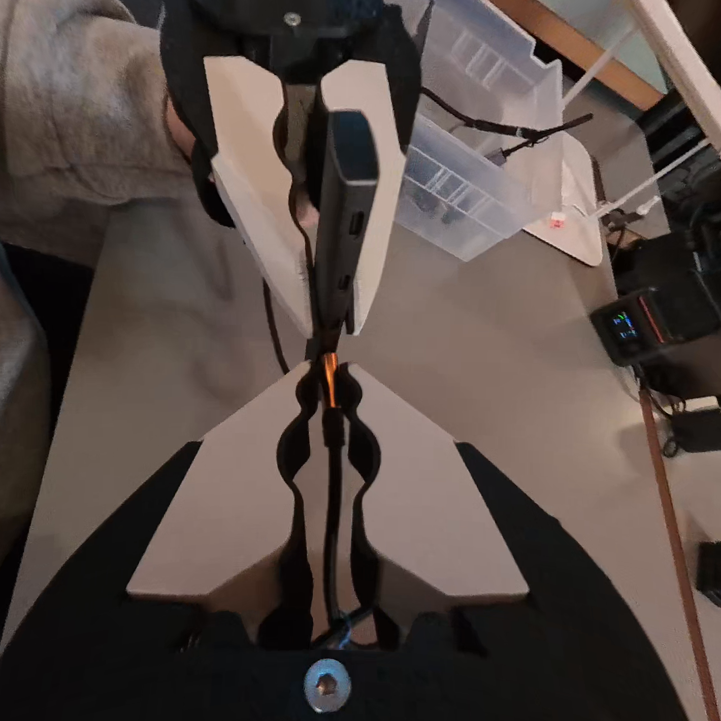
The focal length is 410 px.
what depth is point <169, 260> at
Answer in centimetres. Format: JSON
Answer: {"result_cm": 29.4}
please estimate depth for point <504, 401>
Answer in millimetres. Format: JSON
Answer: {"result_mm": 406}
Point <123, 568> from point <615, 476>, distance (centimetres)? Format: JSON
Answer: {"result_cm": 49.9}
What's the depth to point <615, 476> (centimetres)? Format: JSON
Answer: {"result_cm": 44.4}
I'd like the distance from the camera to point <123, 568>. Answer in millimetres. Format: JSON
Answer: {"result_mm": 62}
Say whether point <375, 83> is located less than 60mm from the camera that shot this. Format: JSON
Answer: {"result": false}
